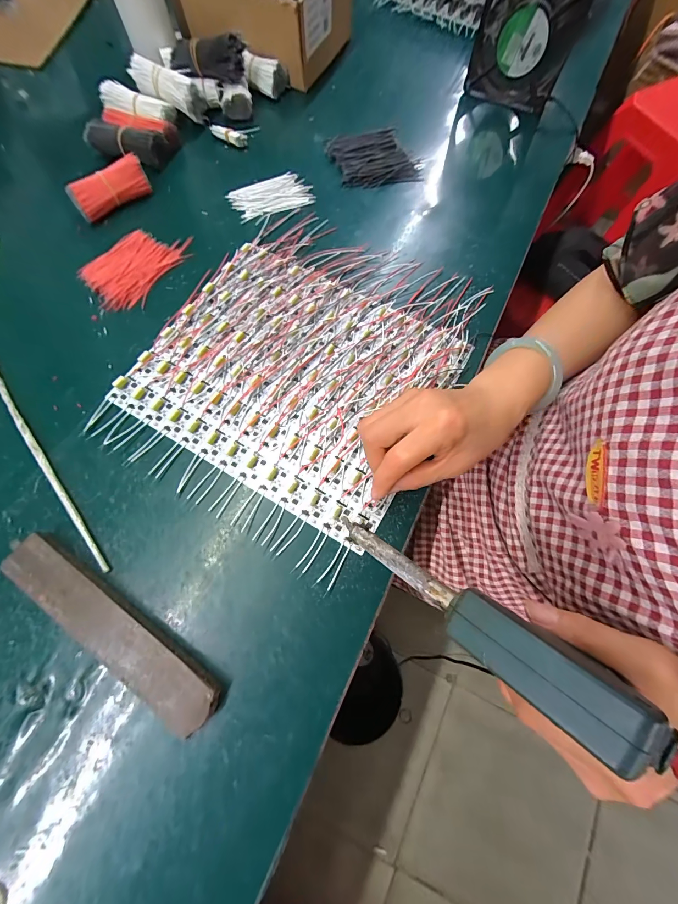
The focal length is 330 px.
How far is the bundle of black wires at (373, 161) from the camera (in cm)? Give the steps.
Endpoints: (340, 174), (420, 164)
Physical span ≈ 10.6 cm
Span in pixels = sqrt((420 - 340)^2 + (174 - 164)^2) = 81 px
Distance = focal length * physical span / span in pixels = 330 * 10.6 / 81 = 43.2 cm
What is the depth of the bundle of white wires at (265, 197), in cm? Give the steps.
Endpoints: (234, 210), (310, 186)
Physical span ≈ 10.1 cm
Span in pixels = sqrt((310 - 234)^2 + (210 - 186)^2) = 80 px
Distance = focal length * physical span / span in pixels = 330 * 10.1 / 80 = 41.7 cm
